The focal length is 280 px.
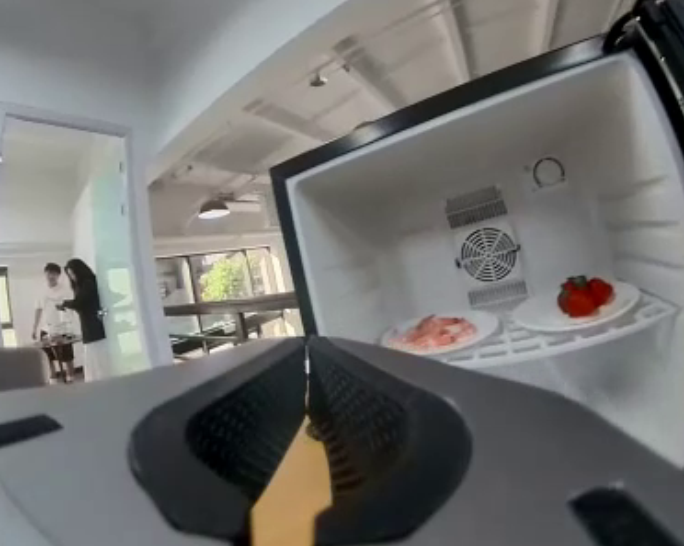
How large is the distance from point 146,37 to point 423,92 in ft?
12.95

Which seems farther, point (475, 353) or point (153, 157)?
point (153, 157)

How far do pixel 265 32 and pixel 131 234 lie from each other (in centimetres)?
152.1

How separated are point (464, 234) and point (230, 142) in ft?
13.96

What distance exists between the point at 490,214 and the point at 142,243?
1.97m

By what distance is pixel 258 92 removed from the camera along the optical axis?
1258 mm

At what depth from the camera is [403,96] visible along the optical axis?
12.514 feet

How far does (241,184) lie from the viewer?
15.576 ft

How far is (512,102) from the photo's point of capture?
0.621 feet

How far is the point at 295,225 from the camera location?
0.990 feet

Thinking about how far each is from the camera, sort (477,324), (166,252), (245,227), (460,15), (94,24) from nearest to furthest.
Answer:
(477,324) → (94,24) → (460,15) → (166,252) → (245,227)

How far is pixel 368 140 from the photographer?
243mm

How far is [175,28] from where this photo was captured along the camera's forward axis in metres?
1.38

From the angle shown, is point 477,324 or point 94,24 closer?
point 477,324

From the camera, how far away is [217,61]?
120.1cm

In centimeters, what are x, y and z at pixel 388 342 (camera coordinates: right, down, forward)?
(6.3, 9.4, 38.1)

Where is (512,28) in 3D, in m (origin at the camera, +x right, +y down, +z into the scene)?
(2.416, -3.027, 2.508)

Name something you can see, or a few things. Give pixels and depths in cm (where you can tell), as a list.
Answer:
- meat plate (438, 333): 35.9 cm
- strawberries (583, 295)
